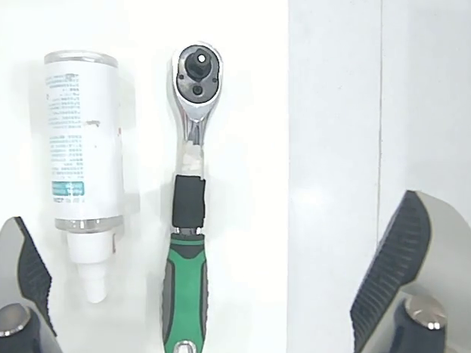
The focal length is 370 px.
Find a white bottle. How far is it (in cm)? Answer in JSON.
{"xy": [81, 80], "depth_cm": 19.3}
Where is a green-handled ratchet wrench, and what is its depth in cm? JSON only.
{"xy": [195, 72], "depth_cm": 22.6}
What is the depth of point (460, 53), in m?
1.000
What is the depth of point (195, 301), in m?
0.234
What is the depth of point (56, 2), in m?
0.222
